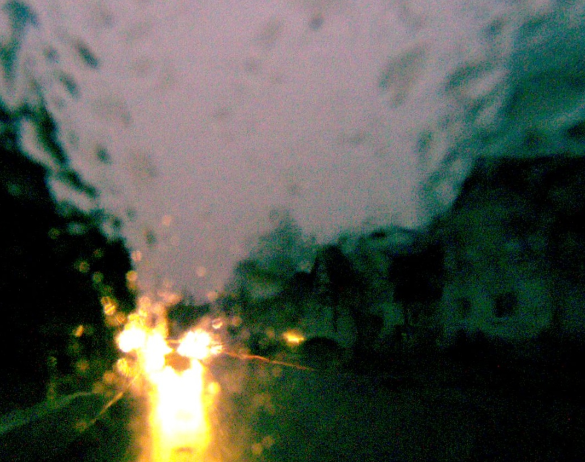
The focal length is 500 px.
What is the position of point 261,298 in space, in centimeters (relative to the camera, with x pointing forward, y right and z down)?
(4448, -285, 581)

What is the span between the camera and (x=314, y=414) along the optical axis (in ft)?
35.0

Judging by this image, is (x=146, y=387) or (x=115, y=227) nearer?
(x=146, y=387)

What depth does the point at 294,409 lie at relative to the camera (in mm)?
11113

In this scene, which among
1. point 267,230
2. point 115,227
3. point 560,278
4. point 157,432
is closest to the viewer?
point 157,432

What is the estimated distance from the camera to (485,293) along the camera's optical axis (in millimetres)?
27116

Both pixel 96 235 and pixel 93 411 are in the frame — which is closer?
pixel 93 411

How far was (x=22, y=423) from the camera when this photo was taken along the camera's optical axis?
7683mm

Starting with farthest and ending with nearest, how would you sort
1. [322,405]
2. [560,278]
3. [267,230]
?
[267,230], [560,278], [322,405]

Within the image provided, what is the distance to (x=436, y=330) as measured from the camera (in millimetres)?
35335

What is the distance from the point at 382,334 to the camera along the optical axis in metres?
36.4

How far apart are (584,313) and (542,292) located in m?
1.71

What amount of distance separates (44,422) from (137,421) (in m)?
1.73

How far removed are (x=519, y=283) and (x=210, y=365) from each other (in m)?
15.3

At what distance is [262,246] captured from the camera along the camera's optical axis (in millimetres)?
45136

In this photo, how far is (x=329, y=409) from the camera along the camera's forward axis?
38.0 ft

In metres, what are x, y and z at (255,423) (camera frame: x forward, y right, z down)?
(9.14, -0.66, 3.62)

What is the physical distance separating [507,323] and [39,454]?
77.4 feet

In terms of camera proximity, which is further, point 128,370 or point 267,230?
point 267,230

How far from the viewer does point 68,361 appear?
52.1ft

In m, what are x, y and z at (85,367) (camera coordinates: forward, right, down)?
(18.45, -8.32, 5.27)

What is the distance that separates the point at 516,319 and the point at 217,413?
18.3 meters

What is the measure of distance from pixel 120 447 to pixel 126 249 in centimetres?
1554
